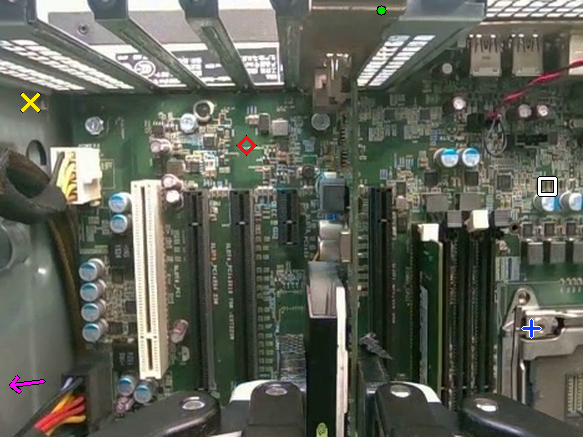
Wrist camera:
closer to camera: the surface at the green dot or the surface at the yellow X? surface at the green dot
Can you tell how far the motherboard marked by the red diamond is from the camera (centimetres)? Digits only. 21.9
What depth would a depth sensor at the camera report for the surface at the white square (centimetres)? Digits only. 21.9
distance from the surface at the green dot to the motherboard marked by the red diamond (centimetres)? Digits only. 12.1
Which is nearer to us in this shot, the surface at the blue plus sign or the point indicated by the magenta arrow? point indicated by the magenta arrow
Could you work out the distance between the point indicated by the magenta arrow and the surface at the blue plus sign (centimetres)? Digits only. 21.7
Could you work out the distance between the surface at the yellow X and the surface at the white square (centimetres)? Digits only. 22.5
